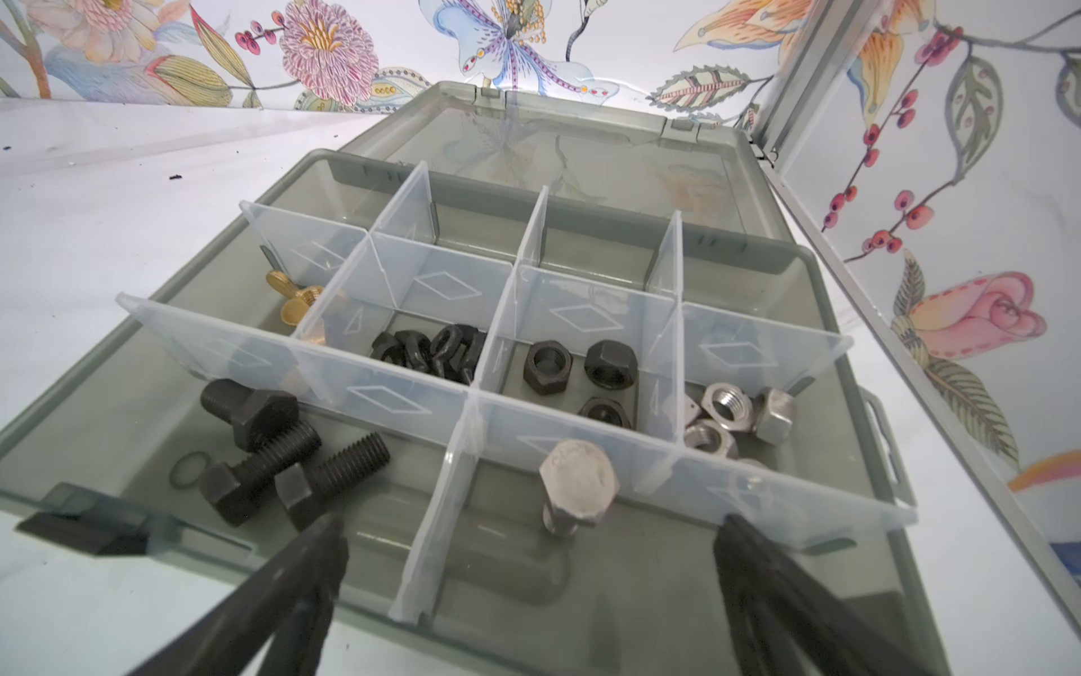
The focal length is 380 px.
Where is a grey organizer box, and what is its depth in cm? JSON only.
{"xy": [425, 249], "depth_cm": 17.8}
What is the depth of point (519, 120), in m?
0.38
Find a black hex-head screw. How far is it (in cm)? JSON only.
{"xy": [306, 489], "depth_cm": 14.5}
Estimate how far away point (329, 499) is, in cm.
15.5
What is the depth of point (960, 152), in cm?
27.6
